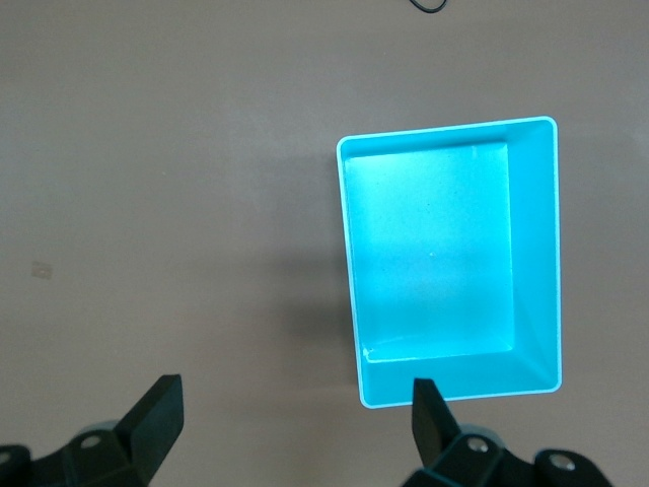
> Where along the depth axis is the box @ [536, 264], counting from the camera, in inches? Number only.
19.1
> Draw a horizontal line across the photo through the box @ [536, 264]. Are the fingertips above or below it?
below
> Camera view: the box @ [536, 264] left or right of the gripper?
right
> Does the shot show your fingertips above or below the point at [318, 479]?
above
